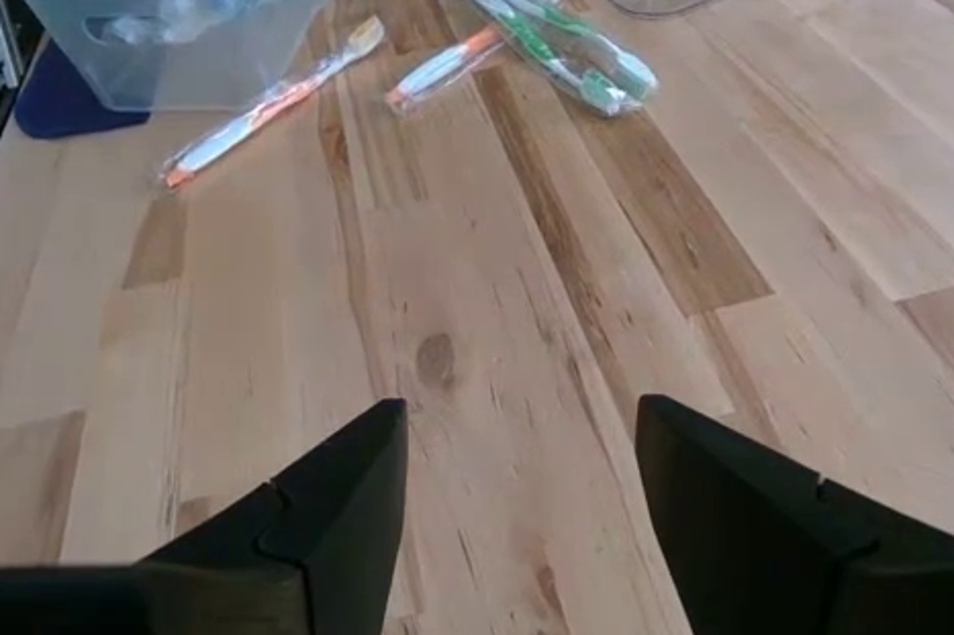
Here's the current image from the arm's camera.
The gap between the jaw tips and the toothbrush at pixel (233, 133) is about 356 millimetres.
